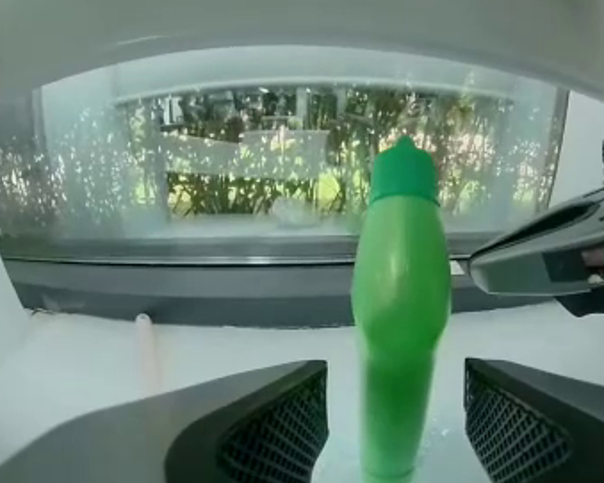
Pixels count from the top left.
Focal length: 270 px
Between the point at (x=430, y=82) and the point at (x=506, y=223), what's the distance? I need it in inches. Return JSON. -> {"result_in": 11.6}
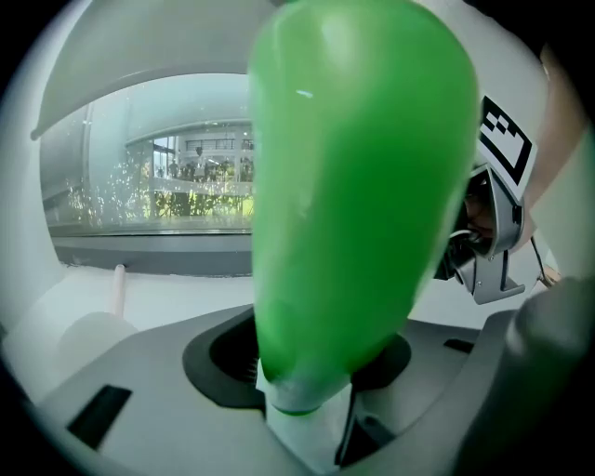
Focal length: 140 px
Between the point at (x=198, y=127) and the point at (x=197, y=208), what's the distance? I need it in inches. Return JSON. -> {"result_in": 8.3}
